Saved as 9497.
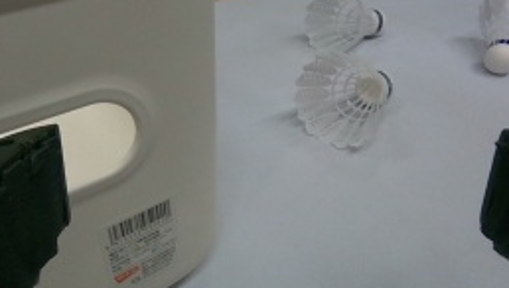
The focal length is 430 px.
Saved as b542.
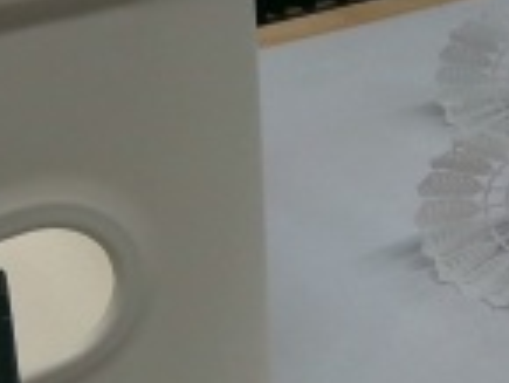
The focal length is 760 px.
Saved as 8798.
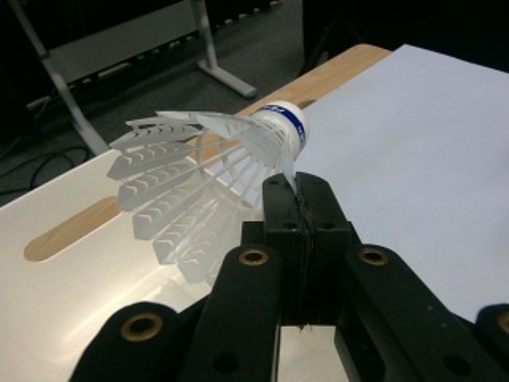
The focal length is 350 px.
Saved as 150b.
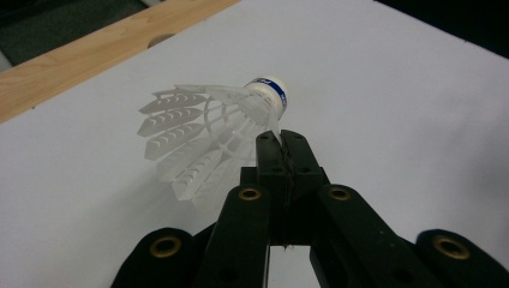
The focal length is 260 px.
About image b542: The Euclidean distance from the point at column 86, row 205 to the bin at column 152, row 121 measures 0.7 inches.
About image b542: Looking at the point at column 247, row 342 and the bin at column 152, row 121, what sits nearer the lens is the bin at column 152, row 121.
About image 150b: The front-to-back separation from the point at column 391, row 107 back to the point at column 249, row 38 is 1.9 inches.
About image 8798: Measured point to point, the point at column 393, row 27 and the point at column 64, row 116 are 65.6 inches apart.
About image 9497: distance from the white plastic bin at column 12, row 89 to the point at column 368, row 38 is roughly 15.1 inches
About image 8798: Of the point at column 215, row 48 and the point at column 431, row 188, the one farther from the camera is the point at column 215, row 48.
